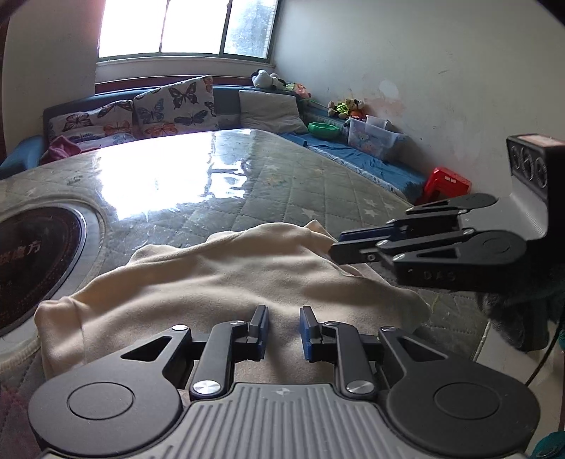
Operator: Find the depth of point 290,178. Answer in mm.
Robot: Close to 420 mm.
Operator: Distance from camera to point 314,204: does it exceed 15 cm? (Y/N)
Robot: Y
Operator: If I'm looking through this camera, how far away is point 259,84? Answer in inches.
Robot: It's roughly 80 in from the lens.
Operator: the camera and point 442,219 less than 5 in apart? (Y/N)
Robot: N
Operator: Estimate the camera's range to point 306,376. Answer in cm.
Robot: About 13 cm.
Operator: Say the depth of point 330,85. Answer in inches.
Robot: The depth is 86 in.
